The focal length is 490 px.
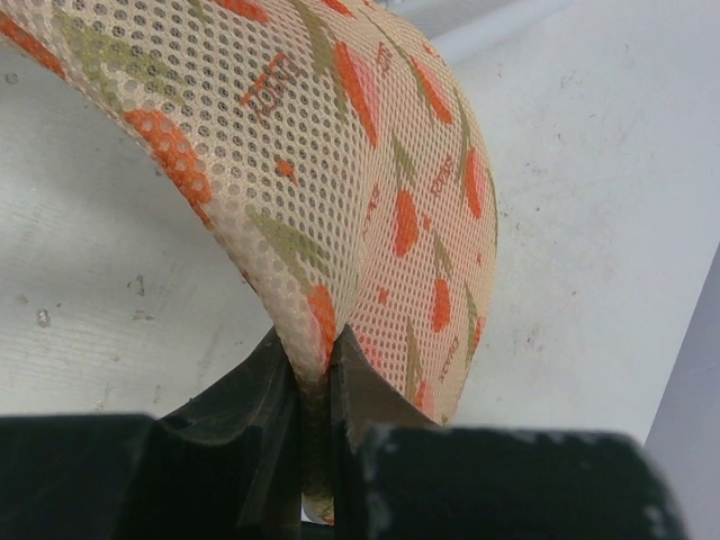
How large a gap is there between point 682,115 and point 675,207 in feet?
0.34

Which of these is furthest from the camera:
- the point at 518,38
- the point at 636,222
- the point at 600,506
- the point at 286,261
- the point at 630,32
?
the point at 636,222

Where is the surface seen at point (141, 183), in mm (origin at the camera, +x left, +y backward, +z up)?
(145, -315, 57)

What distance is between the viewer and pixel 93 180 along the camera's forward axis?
0.30 m

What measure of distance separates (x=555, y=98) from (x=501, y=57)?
7.4 cm

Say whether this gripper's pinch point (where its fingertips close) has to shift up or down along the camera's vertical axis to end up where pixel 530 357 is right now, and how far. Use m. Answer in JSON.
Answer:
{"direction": "down", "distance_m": 0.071}

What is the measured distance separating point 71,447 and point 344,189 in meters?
0.10

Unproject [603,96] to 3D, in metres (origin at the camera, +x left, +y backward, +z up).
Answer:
(-0.244, -0.501, 0.174)

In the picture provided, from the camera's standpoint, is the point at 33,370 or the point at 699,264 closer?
the point at 33,370

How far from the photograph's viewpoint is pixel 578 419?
55.7 cm

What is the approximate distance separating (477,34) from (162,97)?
0.849 feet

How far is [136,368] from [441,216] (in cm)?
24.7

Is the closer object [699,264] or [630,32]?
[630,32]

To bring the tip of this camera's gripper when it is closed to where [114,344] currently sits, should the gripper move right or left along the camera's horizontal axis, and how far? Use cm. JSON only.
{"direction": "left", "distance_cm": 15.4}

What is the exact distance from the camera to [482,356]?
1.561ft

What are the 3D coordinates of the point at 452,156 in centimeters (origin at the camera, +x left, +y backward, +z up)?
(-3.7, -20.0, 4.6)

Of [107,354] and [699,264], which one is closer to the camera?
[107,354]

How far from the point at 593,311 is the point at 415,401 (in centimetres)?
42.8

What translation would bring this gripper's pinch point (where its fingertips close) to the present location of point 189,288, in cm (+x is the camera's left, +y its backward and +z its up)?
(10.8, -19.0, 0.6)

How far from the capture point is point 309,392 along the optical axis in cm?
10.7

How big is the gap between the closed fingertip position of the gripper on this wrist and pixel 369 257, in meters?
0.03

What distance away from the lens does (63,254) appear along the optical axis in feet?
0.98

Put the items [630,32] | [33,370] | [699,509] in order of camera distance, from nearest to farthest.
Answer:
[33,370]
[630,32]
[699,509]

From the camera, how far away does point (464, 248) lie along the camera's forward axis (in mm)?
215

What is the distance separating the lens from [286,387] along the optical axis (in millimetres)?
95

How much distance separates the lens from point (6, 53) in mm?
271

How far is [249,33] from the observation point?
10.7 centimetres
